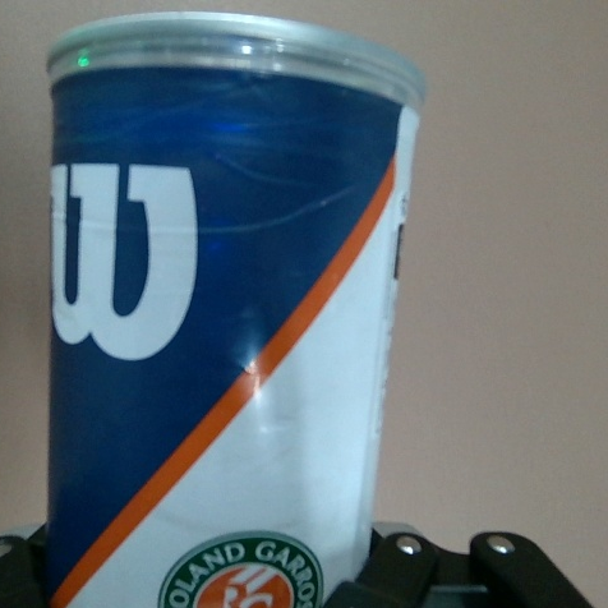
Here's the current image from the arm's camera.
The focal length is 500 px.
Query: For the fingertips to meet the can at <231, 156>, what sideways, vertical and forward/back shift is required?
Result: 0.8 centimetres to the right, 9.3 centimetres up, 7.7 centimetres back
